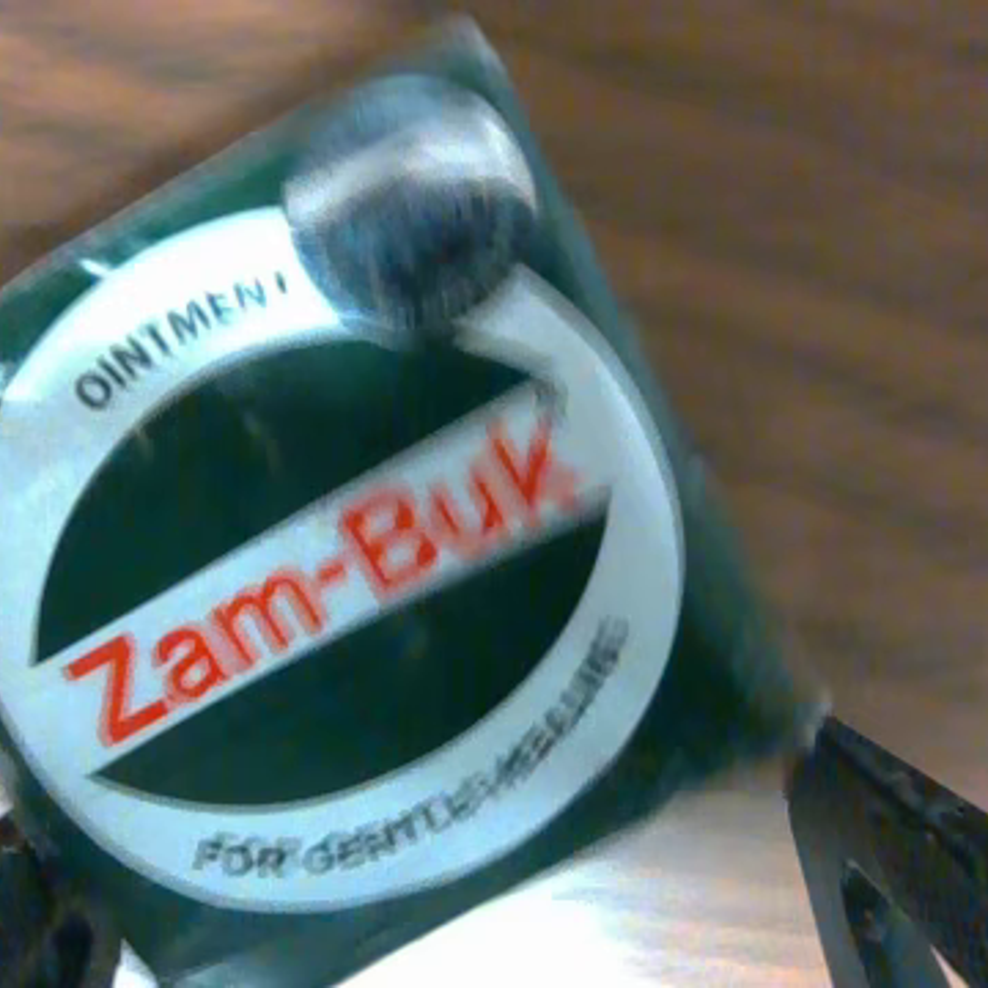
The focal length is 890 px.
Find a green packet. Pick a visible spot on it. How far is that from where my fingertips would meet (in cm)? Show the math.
Where the fingertips would meet: pixel (431, 817), depth ≈ 9.5 cm
Green packet: pixel (262, 506), depth ≈ 6.9 cm
Ahead = object depth − fingertip depth = 6.9 − 9.5 = -2.6 cm
Right of the fingertips ≈ -1.3 cm
Down from the fingertips ≈ -3.4 cm
Straight-line distance = √(ahead² + right² + down²) = √((-2.6)² + (-1.3)² + (-3.4)²) = 4.5 cm
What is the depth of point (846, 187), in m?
0.092
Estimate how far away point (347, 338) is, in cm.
6.7
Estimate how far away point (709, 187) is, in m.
0.092
